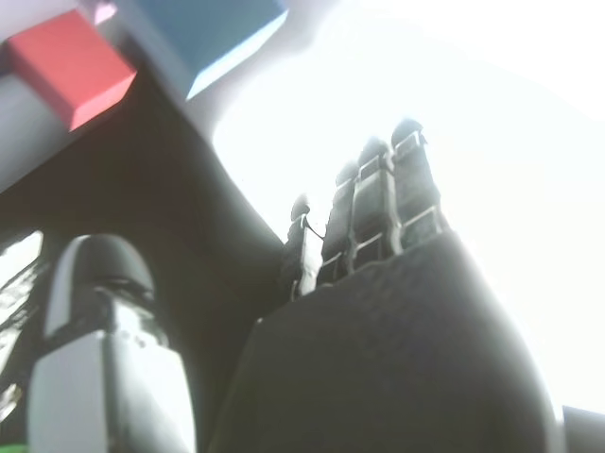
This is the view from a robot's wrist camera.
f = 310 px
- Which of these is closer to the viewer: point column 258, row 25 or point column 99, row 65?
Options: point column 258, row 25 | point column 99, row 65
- point column 258, row 25
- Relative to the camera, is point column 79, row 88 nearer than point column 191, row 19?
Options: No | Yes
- No
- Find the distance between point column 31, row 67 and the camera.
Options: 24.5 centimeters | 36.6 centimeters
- 24.5 centimeters
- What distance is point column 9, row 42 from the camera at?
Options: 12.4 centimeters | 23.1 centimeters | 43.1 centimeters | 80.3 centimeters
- 23.1 centimeters
